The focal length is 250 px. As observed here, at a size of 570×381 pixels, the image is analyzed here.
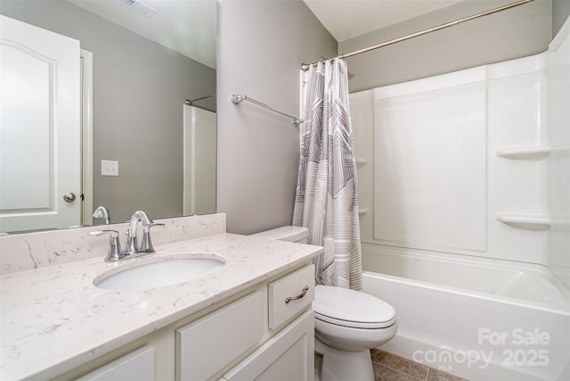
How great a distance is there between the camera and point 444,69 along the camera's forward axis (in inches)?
82.2

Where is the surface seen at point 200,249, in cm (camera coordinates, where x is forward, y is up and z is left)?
(97, -22, 32)

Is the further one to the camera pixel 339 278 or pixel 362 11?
pixel 362 11

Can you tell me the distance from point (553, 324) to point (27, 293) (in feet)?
6.37

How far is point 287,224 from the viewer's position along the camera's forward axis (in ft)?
5.99

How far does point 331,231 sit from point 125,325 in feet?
4.45

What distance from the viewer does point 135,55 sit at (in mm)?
976

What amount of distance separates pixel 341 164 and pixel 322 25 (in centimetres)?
144

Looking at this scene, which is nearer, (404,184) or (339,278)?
(339,278)

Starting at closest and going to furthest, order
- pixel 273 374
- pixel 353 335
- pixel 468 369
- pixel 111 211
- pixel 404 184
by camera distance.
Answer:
pixel 273 374 < pixel 111 211 < pixel 353 335 < pixel 468 369 < pixel 404 184

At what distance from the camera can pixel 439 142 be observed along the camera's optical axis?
208 centimetres

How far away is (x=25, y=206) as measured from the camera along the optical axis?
2.39 feet

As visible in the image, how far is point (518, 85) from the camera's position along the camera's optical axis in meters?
1.80

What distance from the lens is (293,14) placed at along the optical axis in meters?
1.86

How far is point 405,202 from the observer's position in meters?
2.22

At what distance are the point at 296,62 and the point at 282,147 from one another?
671mm

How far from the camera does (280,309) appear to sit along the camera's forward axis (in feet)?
2.54

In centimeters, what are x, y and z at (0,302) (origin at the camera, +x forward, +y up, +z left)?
(52, -23, 58)

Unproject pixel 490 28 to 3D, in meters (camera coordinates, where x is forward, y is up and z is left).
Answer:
(1.92, 1.22, -1.55)

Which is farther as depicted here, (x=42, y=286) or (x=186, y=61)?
(x=186, y=61)

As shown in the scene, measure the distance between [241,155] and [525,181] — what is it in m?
1.95

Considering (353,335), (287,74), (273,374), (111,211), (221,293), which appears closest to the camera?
(221,293)

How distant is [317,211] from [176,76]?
111 cm
